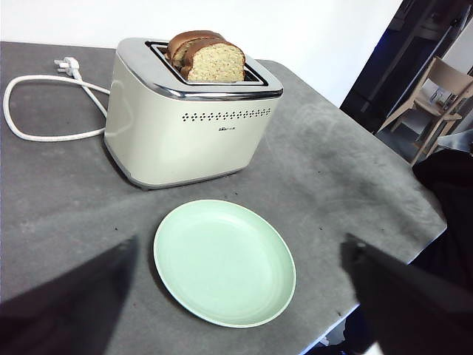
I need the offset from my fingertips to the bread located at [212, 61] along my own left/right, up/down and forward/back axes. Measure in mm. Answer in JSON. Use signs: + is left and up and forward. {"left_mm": 41, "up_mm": 60, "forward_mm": 381}
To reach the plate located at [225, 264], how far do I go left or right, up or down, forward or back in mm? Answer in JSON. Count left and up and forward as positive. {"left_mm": 22, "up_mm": -204, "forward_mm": 279}
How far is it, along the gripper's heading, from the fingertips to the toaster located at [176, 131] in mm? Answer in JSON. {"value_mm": 326}
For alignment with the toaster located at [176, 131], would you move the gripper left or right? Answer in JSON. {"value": "left"}
